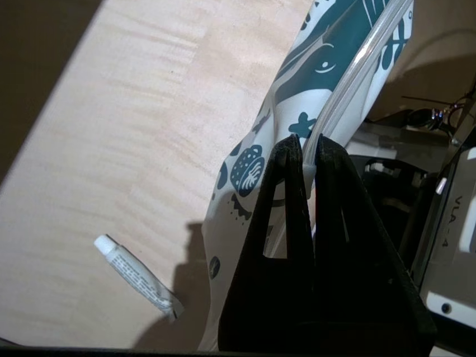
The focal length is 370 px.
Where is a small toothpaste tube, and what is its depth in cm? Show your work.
Pixel: (132, 269)
Edges: (99, 236), (178, 316)
Size in the image = √((178 − 99)² + (316 − 236)²) = 112 px
True size ≈ 7.4 cm
Depth = focal length × true size / size in the image = 370 × 7.4 / 112 = 24.4 cm
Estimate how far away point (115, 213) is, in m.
0.247
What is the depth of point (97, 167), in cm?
25.0
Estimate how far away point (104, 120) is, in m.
0.256
